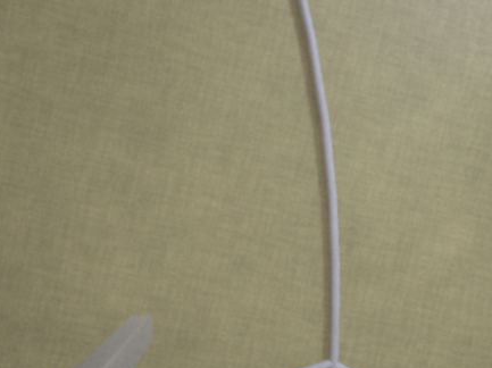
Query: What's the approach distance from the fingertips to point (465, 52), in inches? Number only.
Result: 5.6
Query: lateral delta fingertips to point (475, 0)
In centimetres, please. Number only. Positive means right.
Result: 8.7
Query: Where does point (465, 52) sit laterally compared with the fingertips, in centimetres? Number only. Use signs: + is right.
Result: 8.1
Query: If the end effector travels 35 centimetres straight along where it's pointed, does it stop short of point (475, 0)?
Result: Nope
